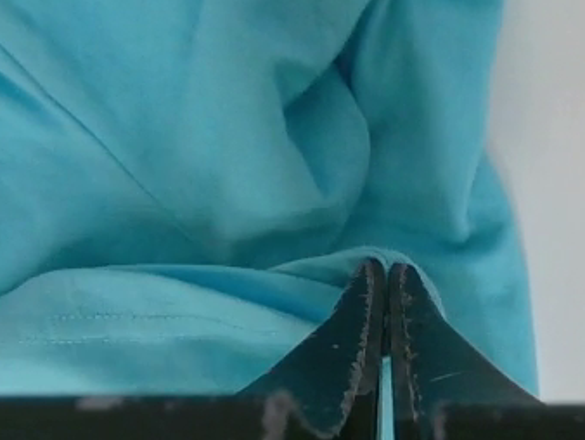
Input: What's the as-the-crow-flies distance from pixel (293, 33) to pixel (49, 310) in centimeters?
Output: About 10.4 cm.
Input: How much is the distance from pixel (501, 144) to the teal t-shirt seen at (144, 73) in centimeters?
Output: It's about 9.9 cm.
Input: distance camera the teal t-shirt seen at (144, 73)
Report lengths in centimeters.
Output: Roughly 18.7 cm from the viewpoint.
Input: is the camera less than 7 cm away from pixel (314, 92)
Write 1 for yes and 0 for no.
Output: 0
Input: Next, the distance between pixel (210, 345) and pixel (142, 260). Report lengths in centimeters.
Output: Roughly 3.4 cm.
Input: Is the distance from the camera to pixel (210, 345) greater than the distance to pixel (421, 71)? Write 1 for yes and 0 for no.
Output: 1
